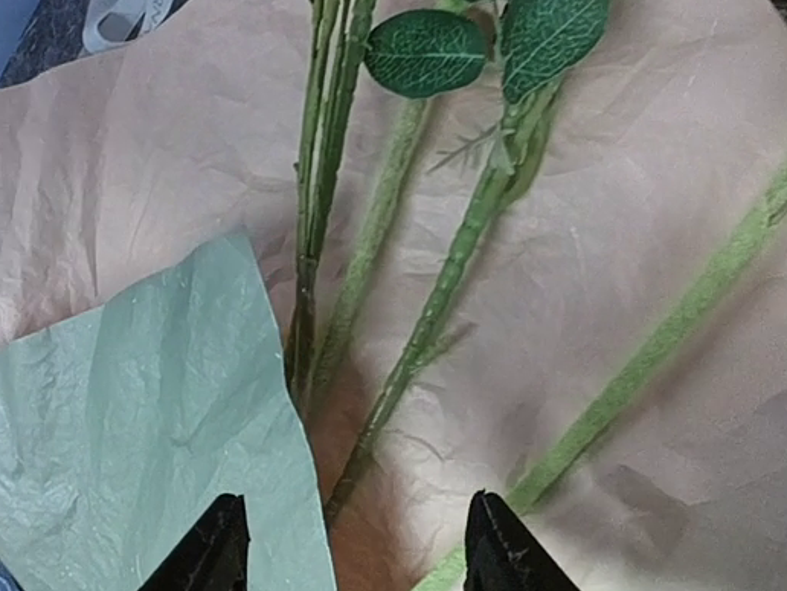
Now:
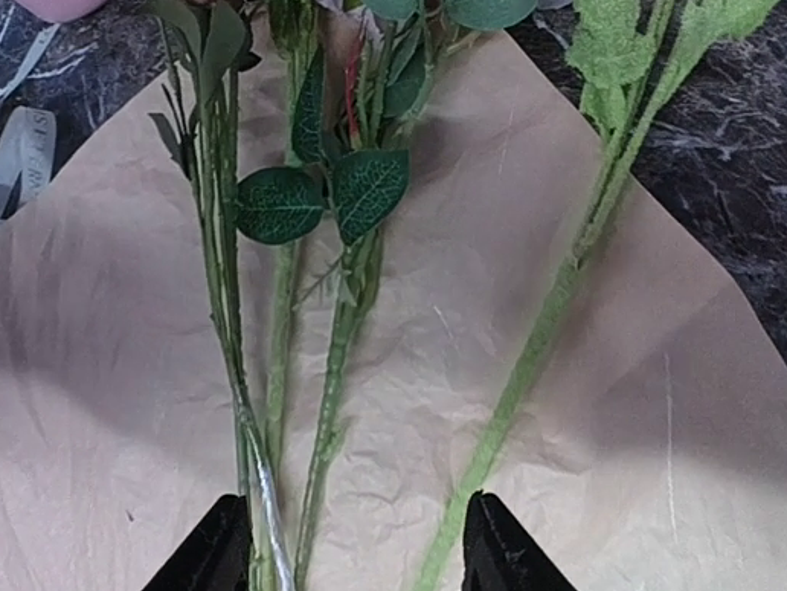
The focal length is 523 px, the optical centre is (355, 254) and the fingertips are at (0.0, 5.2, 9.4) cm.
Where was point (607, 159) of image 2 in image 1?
out of view
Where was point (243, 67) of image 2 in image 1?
out of view
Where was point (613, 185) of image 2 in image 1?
out of view
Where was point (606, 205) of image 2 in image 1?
out of view
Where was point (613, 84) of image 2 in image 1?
out of view
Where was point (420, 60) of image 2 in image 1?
out of view
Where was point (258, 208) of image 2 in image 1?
[401, 55]
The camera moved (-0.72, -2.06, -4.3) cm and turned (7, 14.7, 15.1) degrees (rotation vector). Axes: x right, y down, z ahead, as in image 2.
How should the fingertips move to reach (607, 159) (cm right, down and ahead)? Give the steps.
In image 1: out of view, so can't triangulate
Depth by eye ≈ 17.5 cm
Right of the camera ≈ 9.3 cm
Down from the camera ≈ -3.5 cm
Offset = (right, down, depth) - fingertips = (9.3, -3.5, 17.5) - (0.0, 5.2, 9.4) = (9.3, -8.7, 8.1) cm
Would the fingertips close on that exact spot? no
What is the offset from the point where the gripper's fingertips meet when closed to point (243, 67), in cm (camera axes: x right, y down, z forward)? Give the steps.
In image 1: out of view, so can't triangulate
Depth by eye ≈ 22.0 cm
Right of the camera ≈ -5.0 cm
Down from the camera ≈ -8.3 cm
Offset = (right, down, depth) - fingertips = (-5.0, -8.3, 22.0) - (0.0, 5.2, 9.4) = (-5.0, -13.5, 12.6) cm
Would the fingertips close on that exact spot? no
